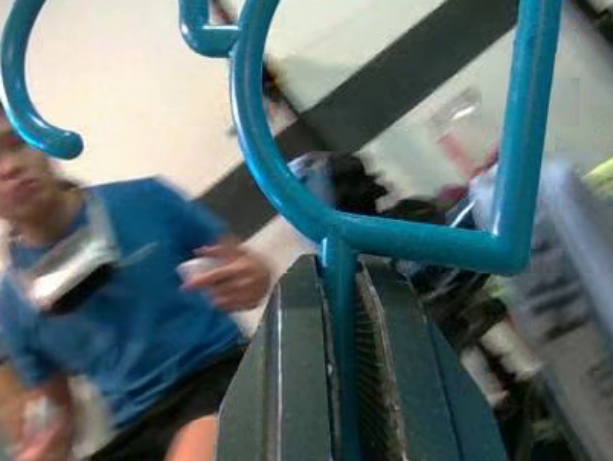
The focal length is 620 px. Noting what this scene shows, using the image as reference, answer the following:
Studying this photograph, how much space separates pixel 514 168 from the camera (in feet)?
0.322

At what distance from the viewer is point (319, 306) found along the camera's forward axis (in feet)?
0.280

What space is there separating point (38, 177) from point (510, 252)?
41.35 inches

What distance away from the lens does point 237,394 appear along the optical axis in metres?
0.077

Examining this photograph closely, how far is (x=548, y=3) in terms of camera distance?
98mm

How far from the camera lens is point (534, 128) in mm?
98

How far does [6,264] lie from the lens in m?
1.130

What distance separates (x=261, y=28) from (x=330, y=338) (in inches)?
2.21

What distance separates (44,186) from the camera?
1041 mm

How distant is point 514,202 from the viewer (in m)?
0.098

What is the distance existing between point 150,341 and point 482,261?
1.106 metres

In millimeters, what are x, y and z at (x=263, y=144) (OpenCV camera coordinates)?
(-7, -15, 105)

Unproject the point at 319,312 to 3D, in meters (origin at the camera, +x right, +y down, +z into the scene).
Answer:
(0.002, 0.011, 0.084)

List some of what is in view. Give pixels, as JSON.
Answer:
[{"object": "blue hanger", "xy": [407, 61]}]
